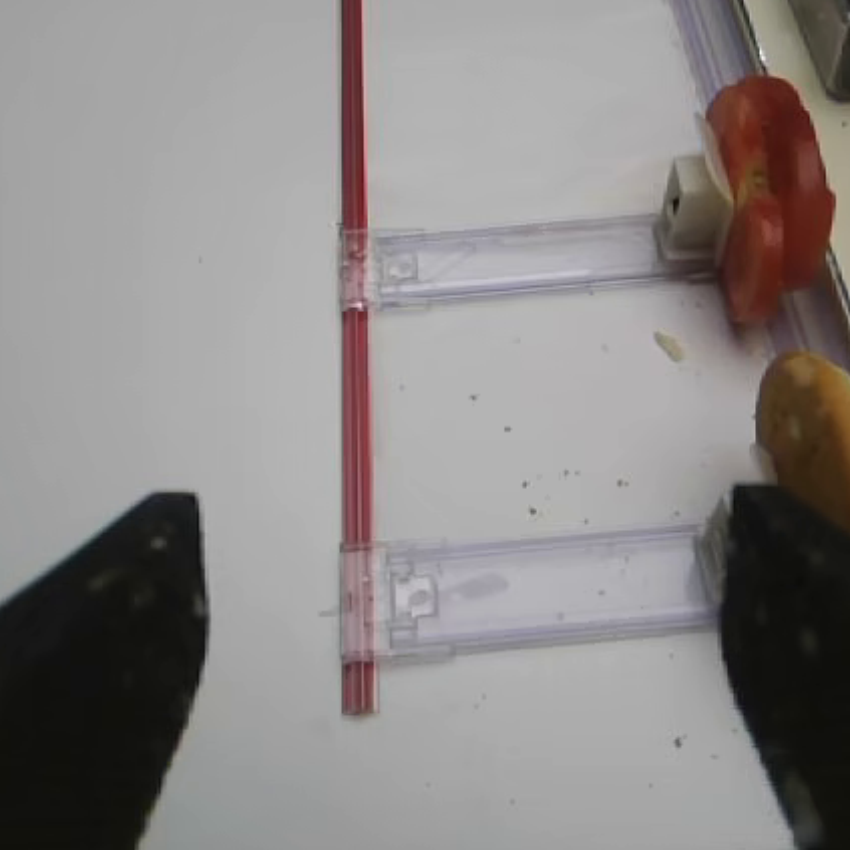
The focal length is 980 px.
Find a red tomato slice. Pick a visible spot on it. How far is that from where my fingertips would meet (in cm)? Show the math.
Where the fingertips would meet: at (466, 555), depth ≈ 12.1 cm
Red tomato slice: at (752, 246), depth ≈ 34.7 cm
Forward = object depth - fingertip depth = 34.7 - 12.1 = 22.6 cm
Right of the fingertips ≈ 10.2 cm
Down from the fingertips ≈ -5.7 cm
Total distance = √(forward² + right² + down²) = √(22.6² + 10.2² + (-5.7)²) = 25.4 cm
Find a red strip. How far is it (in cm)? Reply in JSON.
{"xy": [356, 364], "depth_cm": 38.5}
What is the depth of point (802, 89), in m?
0.453
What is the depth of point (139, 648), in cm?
9.9
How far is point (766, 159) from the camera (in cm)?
36.0
